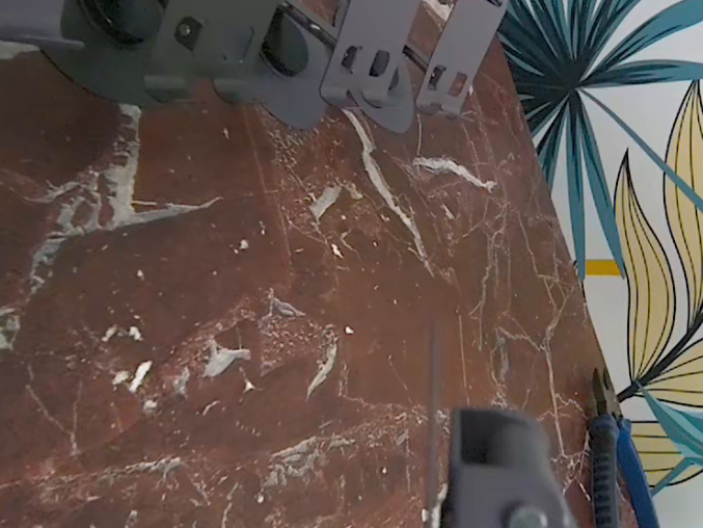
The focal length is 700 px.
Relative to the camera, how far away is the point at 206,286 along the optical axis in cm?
30.5

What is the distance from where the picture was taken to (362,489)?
34.7 centimetres

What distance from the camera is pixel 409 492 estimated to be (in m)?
0.375

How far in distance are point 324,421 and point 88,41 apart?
18.4 centimetres

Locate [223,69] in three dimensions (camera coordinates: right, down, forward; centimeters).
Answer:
(-5.1, -7.7, 29.6)

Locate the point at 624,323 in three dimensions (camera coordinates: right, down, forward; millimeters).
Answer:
(284, 56, 693)

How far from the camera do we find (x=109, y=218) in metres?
0.278

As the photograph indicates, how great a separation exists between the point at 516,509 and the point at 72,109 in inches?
9.62

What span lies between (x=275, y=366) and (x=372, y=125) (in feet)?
0.584

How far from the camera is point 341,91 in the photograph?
35.6cm

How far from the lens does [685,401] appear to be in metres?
0.667

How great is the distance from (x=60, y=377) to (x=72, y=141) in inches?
3.20

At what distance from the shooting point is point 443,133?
0.521m

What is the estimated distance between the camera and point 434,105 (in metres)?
0.443

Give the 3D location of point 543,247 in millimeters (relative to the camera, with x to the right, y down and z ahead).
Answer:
(178, -15, 620)

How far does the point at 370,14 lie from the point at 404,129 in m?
0.142

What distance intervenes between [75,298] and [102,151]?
0.056 meters

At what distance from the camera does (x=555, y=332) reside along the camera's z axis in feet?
1.906
